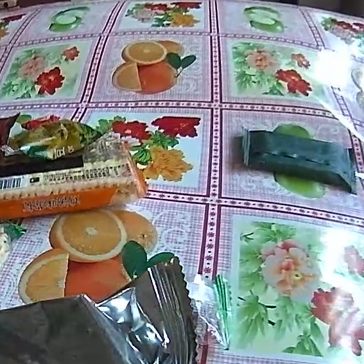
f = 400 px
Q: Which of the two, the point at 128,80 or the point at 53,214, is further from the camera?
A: point at 128,80
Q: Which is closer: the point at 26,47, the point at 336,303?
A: point at 336,303
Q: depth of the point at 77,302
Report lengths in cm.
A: 10.9
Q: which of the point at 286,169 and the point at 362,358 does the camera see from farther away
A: point at 286,169
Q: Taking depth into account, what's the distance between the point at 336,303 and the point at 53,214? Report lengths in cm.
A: 17.6
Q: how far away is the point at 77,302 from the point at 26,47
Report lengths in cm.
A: 40.8
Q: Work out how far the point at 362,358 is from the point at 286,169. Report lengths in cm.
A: 14.5
